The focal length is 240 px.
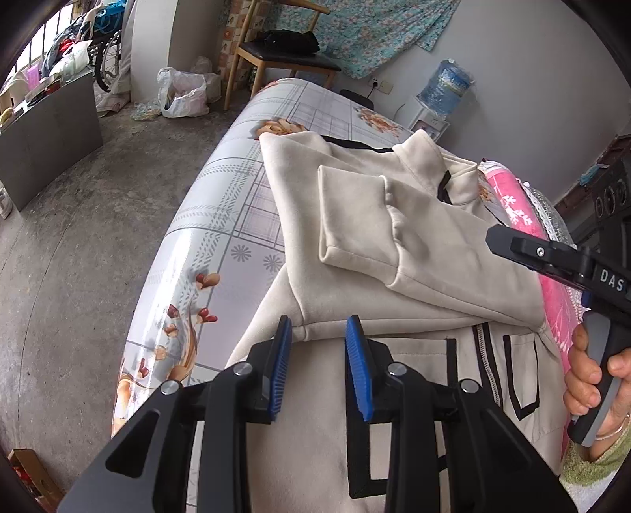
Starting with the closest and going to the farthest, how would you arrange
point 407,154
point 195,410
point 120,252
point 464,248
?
point 195,410 → point 464,248 → point 407,154 → point 120,252

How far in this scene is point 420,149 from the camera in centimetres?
28.6

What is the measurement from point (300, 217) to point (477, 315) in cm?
20.1

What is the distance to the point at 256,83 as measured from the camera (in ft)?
2.400

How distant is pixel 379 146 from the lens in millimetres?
338

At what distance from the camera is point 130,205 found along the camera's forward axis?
0.624 metres

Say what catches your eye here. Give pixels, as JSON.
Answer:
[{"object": "pink blanket", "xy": [524, 220]}]

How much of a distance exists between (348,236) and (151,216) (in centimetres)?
72.6

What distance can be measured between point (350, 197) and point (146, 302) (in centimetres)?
19.3

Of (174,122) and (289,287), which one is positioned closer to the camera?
(289,287)

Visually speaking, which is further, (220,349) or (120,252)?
(120,252)

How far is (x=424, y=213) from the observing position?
0.822ft

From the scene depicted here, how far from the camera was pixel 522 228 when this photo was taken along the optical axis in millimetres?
435

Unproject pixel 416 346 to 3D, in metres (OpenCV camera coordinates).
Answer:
(0.080, 0.064, 0.172)

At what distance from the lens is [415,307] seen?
0.186 m

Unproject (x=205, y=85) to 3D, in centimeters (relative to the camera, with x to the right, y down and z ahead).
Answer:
(-53.2, -87.0, 84.3)

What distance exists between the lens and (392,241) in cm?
20.4

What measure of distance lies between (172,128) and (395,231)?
114.6cm
